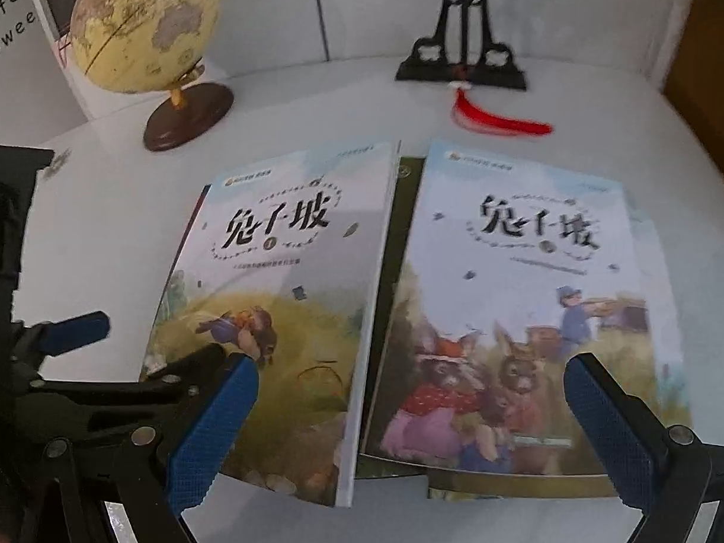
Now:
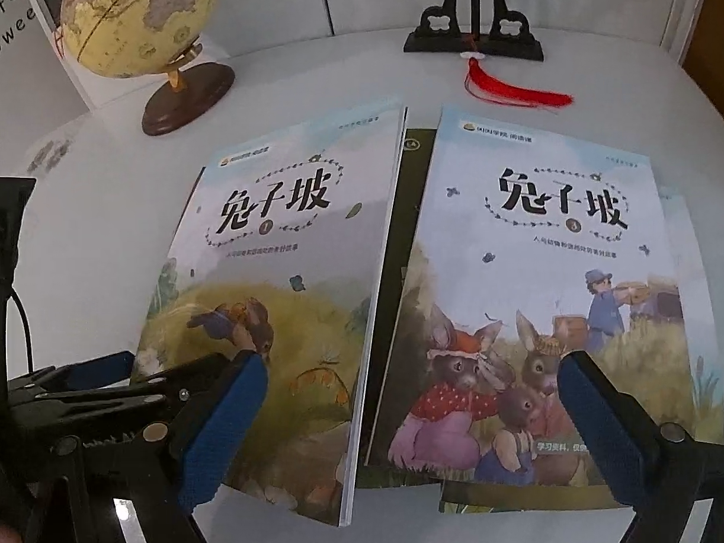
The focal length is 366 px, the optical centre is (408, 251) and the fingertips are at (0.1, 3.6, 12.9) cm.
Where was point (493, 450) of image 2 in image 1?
[474, 442]
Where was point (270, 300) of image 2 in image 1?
[274, 308]
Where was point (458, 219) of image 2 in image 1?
[443, 240]
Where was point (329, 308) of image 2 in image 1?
[327, 315]
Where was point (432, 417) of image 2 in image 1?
[419, 412]
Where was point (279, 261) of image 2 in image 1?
[283, 274]
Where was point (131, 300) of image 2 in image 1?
[136, 308]
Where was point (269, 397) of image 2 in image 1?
[263, 397]
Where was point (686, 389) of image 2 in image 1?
[651, 393]
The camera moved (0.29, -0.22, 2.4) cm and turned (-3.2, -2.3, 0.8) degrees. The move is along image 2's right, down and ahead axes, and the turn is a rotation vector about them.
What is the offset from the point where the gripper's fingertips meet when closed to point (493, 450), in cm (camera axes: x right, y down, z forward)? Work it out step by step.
Match in image 1: (474, 442)
Lens distortion: too large to triangulate
Estimated depth ≈ 13.2 cm
Right of the camera ≈ 3.5 cm
Down from the camera ≈ 8.2 cm
Offset = (right, down, depth) − fingertips = (3.5, 8.2, 13.2) − (0.1, 3.6, 12.9) = (3.4, 4.6, 0.3) cm
Would the fingertips close on that exact spot? no
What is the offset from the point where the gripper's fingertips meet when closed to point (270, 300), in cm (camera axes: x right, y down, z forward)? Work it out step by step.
Match in image 1: (274, 308)
Lens distortion: small
With the camera's turn undone = (274, 308) rotated by (3.2, 2.3, -0.8) degrees = (292, 288)
Disparity in x = 292 − 270 = 22 px
Pixels from centre = 292 − 408 = -116 px
Depth = (focal length × move right − pixels from centre × move ahead) ÷ disparity = (366 × 0.29 − (-116) × 2.4) ÷ 22 = (106.14 − (-278.4)) ÷ 22 = 384.54 ÷ 22 = 17.5 cm
Right of the camera ≈ -7.0 cm
Down from the camera ≈ 2.4 cm
Offset = (right, down, depth) − fingertips = (-7.0, 2.4, 17.5) − (0.1, 3.6, 12.9) = (-7.1, -1.2, 4.6) cm
Would the fingertips close on that exact spot? no
